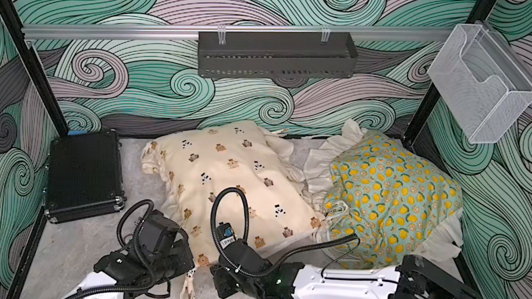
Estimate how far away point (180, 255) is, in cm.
74.6
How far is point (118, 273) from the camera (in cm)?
58.0
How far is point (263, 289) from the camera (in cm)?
65.4
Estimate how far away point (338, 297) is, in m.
0.54
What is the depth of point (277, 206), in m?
0.97
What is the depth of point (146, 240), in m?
0.64
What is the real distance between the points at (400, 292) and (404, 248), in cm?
50.9
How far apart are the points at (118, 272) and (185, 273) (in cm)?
19.0
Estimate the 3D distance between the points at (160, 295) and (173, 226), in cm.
13.2
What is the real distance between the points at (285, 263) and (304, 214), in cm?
32.1
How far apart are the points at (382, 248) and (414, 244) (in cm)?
7.8
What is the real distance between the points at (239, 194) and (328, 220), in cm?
33.0
